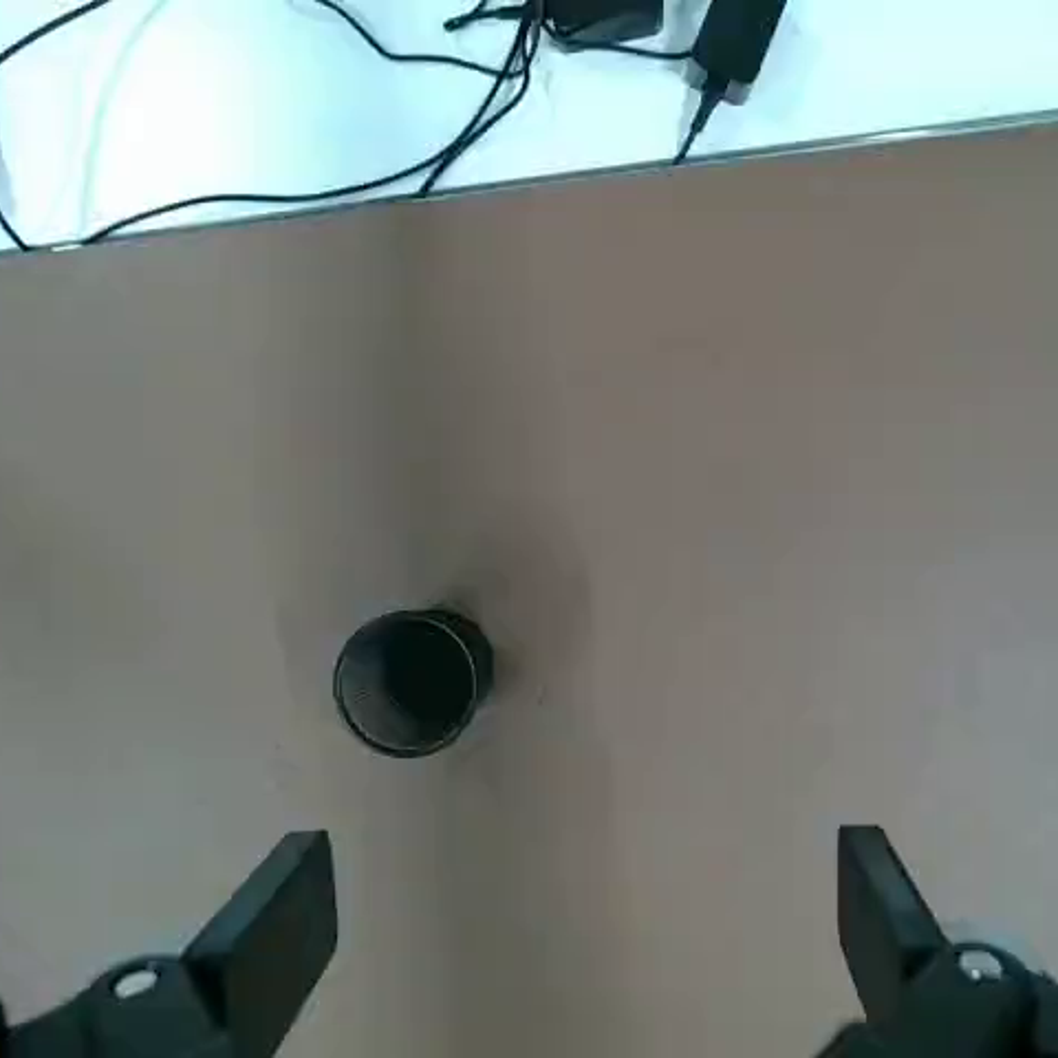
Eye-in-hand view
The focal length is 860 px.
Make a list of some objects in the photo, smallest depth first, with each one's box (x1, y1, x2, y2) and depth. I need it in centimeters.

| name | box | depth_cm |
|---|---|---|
| black cup | [333, 608, 494, 758] | 58.9 |
| black power adapter | [674, 0, 785, 163] | 61.3 |

